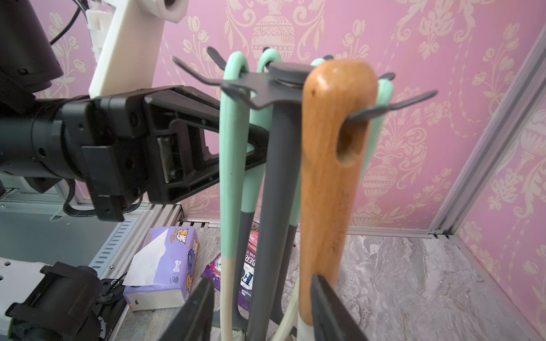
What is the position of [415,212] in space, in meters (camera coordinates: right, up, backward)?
(0.384, -0.104, -0.621)

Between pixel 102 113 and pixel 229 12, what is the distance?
1.165ft

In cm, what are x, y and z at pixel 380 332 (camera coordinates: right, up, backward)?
(18.4, -26.0, -39.7)

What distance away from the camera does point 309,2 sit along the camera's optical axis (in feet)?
1.210

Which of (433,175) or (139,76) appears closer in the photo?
(139,76)

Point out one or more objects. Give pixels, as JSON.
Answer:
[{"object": "wooden-handled spatula", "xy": [329, 175]}, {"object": "kitchen utensil rack", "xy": [280, 175]}]

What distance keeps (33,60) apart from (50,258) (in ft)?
1.735

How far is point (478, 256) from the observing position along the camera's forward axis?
54.8cm

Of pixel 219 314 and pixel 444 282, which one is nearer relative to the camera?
pixel 219 314

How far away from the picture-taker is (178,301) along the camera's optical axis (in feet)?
1.280

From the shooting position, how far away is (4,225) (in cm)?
51.3

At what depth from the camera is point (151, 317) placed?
0.385 m

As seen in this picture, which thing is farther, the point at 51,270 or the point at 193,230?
the point at 193,230

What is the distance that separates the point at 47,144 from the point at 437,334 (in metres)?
0.575

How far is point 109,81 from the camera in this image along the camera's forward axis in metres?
0.118

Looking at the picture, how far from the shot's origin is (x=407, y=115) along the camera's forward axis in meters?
0.474

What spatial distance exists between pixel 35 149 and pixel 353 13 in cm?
44.9

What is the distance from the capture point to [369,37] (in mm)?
398
